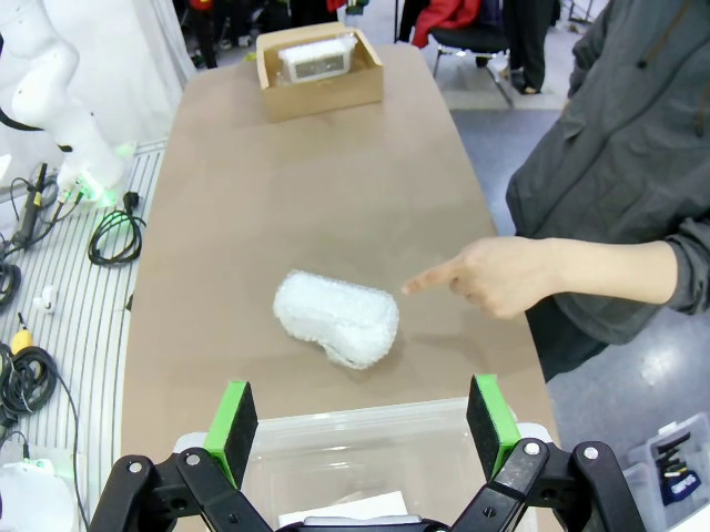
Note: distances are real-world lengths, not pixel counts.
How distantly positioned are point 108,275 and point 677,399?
2.063m

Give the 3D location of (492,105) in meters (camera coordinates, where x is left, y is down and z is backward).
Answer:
(-0.815, -1.002, -2.180)

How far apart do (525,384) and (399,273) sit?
0.787 feet

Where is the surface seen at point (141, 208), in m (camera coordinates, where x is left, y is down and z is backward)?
(0.506, -0.154, -0.861)

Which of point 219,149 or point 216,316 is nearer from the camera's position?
point 216,316

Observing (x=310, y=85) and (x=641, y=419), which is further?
(x=641, y=419)

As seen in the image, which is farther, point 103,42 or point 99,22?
point 103,42

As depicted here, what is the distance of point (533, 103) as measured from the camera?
2.212m

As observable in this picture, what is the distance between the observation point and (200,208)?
675 mm

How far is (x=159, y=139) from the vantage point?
6.605 feet

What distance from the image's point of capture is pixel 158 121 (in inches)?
75.06

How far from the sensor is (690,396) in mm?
1278

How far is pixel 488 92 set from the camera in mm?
2255

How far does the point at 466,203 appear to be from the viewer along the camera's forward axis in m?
0.654

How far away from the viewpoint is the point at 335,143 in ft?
2.430

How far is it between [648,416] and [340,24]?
5.801 ft

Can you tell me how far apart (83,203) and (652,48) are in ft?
3.950
